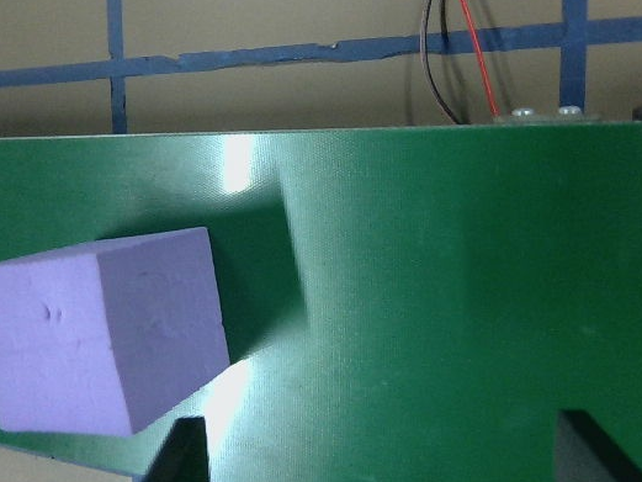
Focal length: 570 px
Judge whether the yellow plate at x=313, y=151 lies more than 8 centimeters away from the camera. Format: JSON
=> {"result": null}
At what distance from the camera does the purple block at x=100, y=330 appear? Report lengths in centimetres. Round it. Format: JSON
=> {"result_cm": 18}
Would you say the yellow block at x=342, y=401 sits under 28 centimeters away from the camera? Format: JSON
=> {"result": null}
